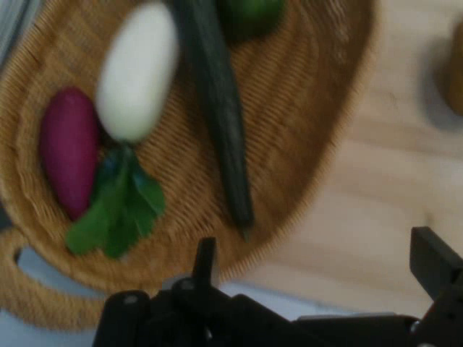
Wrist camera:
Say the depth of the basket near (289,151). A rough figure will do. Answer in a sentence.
It's roughly 39 centimetres from the lens.

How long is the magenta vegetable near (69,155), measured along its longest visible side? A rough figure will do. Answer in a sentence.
I make the magenta vegetable near (69,155) about 11 centimetres.

